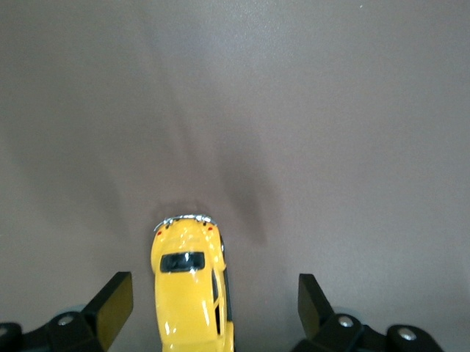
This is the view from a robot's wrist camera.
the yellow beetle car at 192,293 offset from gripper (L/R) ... Left 14mm
